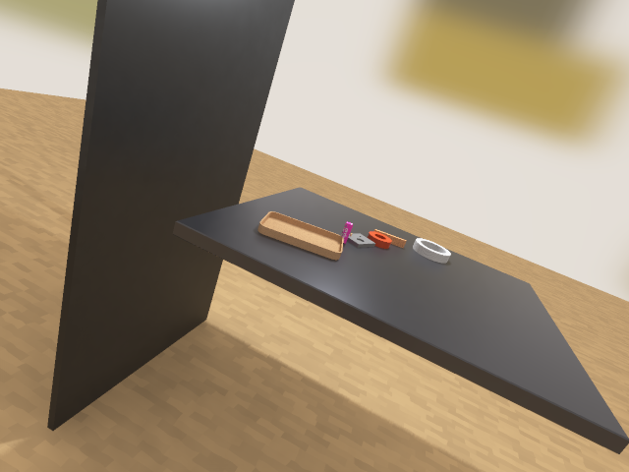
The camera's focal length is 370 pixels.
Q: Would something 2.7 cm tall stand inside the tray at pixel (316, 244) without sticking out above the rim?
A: Nope
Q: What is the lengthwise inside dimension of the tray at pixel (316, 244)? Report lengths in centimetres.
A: 18.0
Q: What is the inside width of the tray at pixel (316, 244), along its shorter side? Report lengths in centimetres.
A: 11.5
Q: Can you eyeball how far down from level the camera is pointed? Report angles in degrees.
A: 19
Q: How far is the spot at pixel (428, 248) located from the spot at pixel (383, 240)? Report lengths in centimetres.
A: 14.9
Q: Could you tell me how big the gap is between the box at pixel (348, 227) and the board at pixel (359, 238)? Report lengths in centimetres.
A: 1.3
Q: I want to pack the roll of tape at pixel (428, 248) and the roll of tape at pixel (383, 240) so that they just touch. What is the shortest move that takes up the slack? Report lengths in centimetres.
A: 9.4
